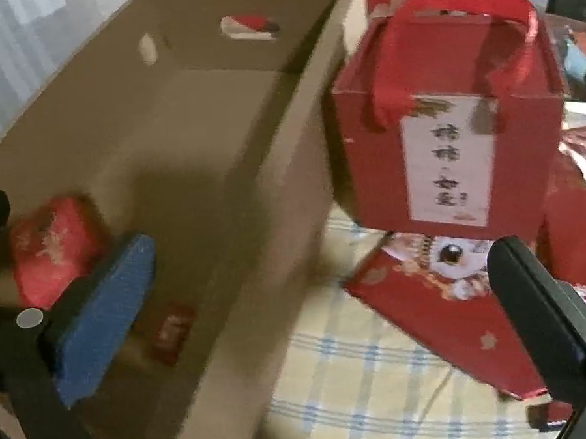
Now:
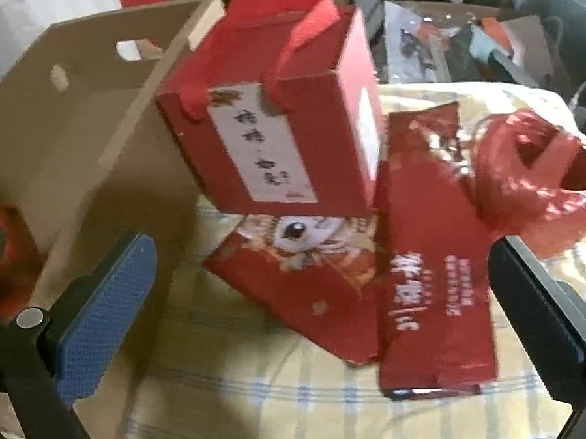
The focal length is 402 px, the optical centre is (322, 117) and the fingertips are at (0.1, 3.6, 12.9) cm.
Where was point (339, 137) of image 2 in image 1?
[541, 162]
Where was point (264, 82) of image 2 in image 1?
[492, 97]
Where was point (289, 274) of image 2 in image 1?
[453, 303]
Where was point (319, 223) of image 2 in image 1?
[476, 247]
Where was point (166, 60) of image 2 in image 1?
[325, 50]
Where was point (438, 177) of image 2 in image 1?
out of view
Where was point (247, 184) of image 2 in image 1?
[412, 201]
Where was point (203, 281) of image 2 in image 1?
[339, 305]
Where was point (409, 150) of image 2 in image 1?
[563, 175]
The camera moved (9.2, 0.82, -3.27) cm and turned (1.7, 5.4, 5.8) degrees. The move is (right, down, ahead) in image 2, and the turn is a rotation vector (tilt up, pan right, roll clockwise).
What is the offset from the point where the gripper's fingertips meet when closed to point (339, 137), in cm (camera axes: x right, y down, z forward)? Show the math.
Same point in image 1: (541, 162)
Lens distortion: too large to triangulate
Estimated depth: about 23.6 cm
Right of the camera = (x - centre x) * depth / focal length = (339 - 322) * 23.6 / 402 = 1.0 cm
Down from the camera = (y - centre y) * depth / focal length = (137 - 117) * 23.6 / 402 = 1.2 cm
From the fingertips = (right, down, depth) - fingertips = (1.0, 1.2, 23.6) - (0.1, 3.6, 12.9) = (0.9, -2.4, 10.7) cm
Is that point where the fingertips would close? no
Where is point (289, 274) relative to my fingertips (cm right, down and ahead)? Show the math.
Same point in image 1: (453, 303)
Lens distortion: too large to triangulate
Estimated depth: about 25.4 cm
Right of the camera: about -2.2 cm
Down from the camera: about 10.5 cm
From the fingertips = (right, down, depth) - fingertips = (-2.2, 10.5, 25.4) - (0.1, 3.6, 12.9) = (-2.3, 6.9, 12.5) cm
Is that point where the fingertips would close? no
